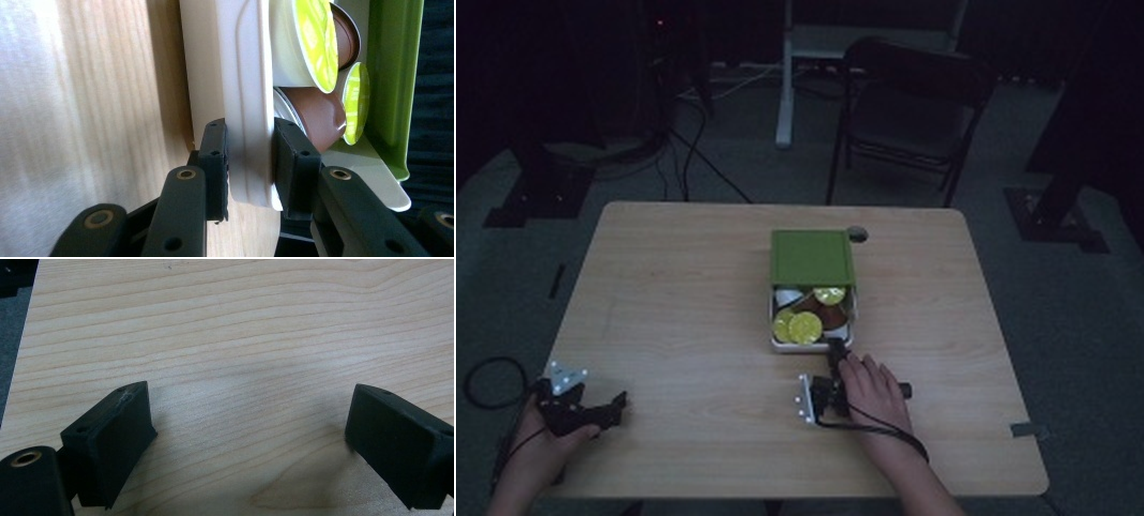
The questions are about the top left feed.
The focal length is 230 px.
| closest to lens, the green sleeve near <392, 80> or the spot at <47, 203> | spot at <47, 203> |
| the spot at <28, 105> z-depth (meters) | 0.068 |
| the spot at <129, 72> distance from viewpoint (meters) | 0.105 |
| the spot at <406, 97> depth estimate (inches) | 5.4 |
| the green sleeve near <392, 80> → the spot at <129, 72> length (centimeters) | 15.5 |
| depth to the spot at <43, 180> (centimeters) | 7.3 |
